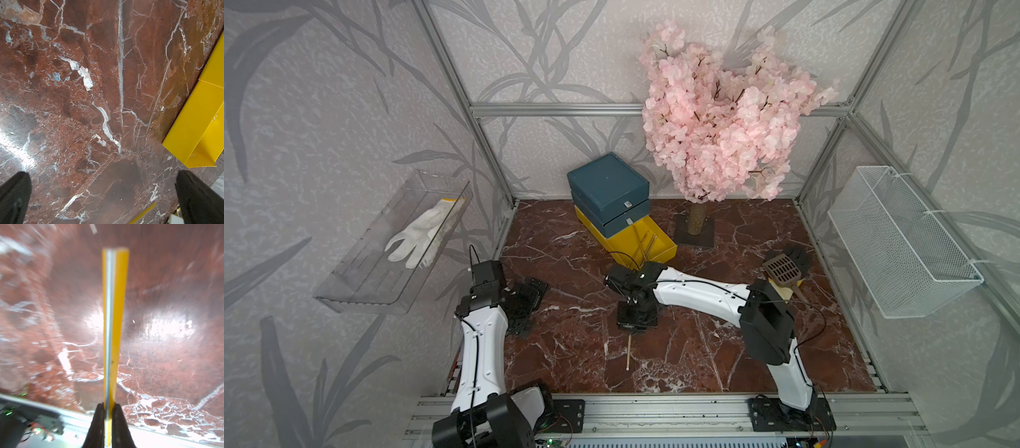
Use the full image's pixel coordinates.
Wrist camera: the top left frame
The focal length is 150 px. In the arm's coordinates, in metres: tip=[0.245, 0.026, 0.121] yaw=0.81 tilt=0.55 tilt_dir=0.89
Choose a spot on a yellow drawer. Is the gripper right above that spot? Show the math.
Yellow drawer: pixel (202, 126)
Spot straight below the gripper: (53, 102)
Error right in the picture ≈ 0.257 m
Error up in the picture ≈ -0.095 m
Picture right, in the arm's axes = (cos(yaw), sin(yaw)) = (cos(0.81), sin(0.81)) = (0.689, 0.724)
Picture up, in the arm's axes = (-sin(yaw), cos(yaw)) = (-0.724, 0.689)
Move = error right * picture right + error up * picture up = 0.257 * (0.689, 0.724) + (-0.095) * (-0.724, 0.689) = (0.246, 0.121) m
New position = tip + move = (0.245, 0.026) + (0.246, 0.121) = (0.491, 0.147) m
Distance to move = sqrt(0.246^2 + 0.121^2) = 0.274 m
Lined up (within 0.02 m)? 0.274 >= 0.02, so no
